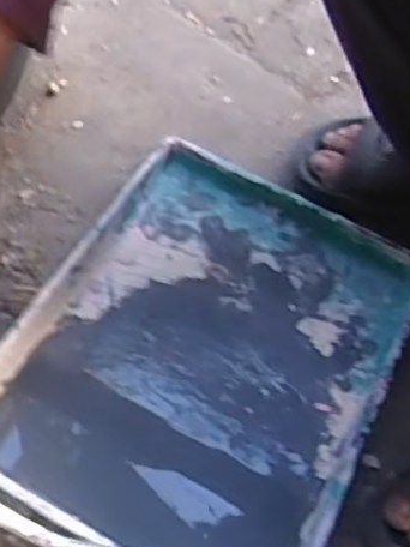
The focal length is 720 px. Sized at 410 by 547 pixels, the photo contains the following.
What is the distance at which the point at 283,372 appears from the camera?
2.028 feet

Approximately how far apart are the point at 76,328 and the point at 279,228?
0.214 meters

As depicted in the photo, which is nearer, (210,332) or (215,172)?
(210,332)

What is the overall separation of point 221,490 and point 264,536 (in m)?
0.047

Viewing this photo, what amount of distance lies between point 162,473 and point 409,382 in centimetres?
23.4

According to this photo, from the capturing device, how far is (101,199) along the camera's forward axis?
0.720 meters

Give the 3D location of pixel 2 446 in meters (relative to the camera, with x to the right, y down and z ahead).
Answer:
(-0.160, 0.137, 0.571)

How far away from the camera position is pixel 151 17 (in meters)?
0.818

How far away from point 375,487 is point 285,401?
10.0 cm

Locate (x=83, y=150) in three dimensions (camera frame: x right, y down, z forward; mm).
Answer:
(-126, -127, 742)

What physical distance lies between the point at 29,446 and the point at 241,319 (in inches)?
8.20

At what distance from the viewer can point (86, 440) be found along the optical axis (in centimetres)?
58.3

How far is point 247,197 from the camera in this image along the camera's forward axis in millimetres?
700

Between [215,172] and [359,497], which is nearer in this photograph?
[359,497]

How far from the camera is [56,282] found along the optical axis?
0.596m

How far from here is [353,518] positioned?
58.9cm

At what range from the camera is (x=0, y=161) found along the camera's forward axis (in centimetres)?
72.4

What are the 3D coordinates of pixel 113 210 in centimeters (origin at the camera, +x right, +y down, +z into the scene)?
(-8.1, -5.6, 63.7)

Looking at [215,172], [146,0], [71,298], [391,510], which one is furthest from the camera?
[146,0]

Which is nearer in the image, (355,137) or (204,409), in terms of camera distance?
(204,409)

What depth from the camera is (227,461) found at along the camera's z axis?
1.918 feet

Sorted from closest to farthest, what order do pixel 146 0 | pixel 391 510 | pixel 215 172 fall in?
pixel 391 510, pixel 215 172, pixel 146 0

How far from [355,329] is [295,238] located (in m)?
0.103
